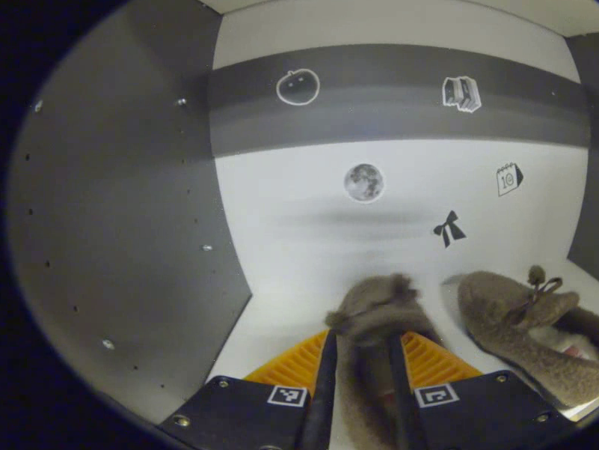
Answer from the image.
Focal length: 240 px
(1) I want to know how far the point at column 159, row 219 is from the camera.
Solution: about 0.173 meters
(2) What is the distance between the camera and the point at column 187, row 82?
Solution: about 0.177 meters
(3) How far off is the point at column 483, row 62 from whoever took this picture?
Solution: about 0.138 meters
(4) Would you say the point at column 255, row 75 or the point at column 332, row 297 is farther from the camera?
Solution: the point at column 332, row 297
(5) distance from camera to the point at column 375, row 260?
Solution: about 0.273 meters
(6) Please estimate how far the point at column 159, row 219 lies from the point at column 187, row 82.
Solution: about 0.149 meters
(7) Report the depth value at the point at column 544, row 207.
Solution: about 0.185 meters
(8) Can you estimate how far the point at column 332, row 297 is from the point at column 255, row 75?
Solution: about 0.321 meters
